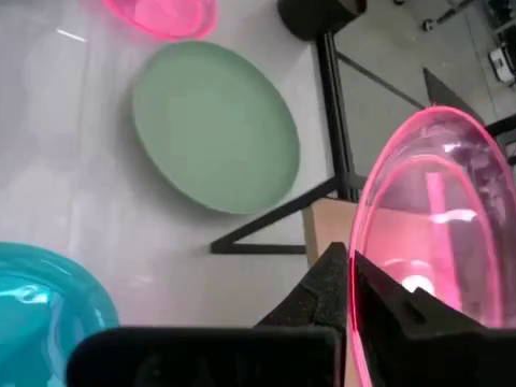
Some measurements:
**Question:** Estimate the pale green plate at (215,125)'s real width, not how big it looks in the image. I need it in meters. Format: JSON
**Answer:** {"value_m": 0.196}

